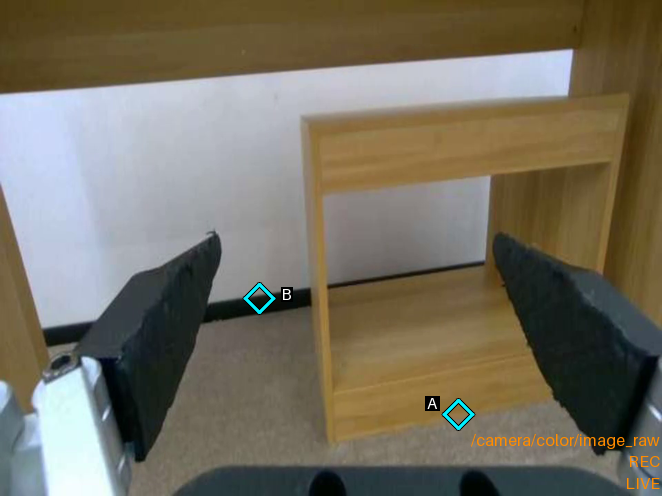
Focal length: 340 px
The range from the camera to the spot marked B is 1113 millimetres.
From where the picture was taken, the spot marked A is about 711 millimetres away.
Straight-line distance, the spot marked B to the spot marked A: 666 millimetres.
